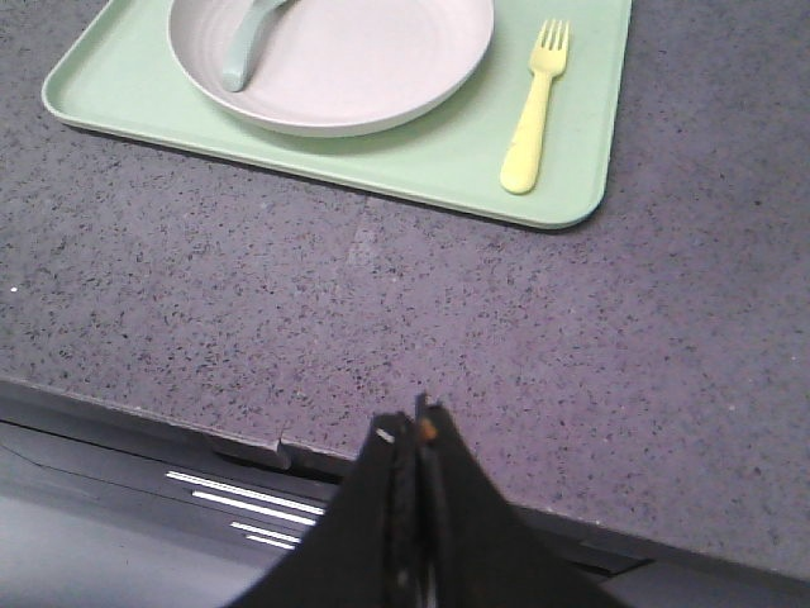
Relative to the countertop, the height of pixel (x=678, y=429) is 0.0 cm.
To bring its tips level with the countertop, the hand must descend 18.8 cm.
